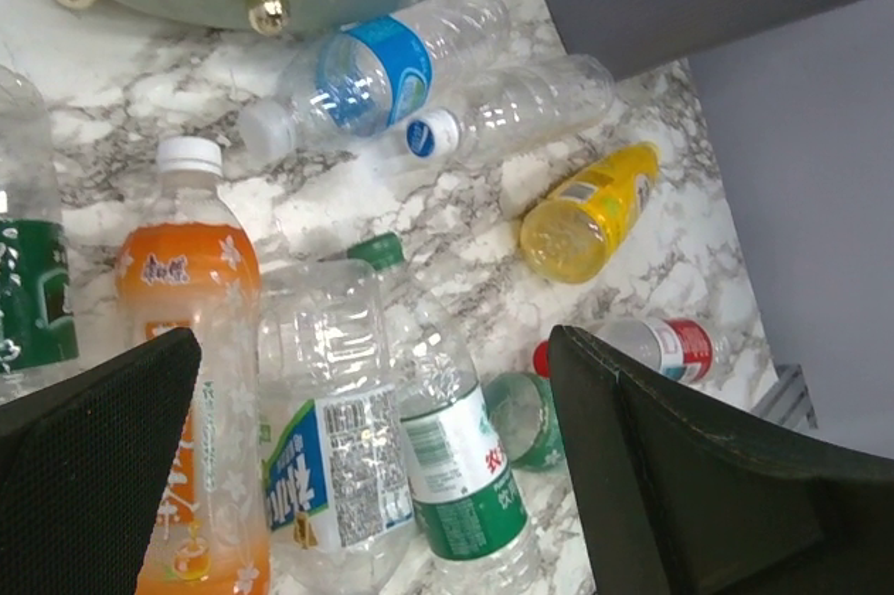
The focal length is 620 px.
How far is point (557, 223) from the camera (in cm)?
46.1
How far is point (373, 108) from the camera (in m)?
0.352
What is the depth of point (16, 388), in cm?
21.6
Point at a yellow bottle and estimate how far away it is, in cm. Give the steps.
Pixel: (577, 225)
Endpoints: (566, 181), (623, 238)
Span in pixels = sqrt((623 - 566)**2 + (238 - 181)**2) = 81 px
True span ~ 6.1 cm
Depth = focal length * true span / span in pixels = 620 * 6.1 / 81 = 46.7 cm
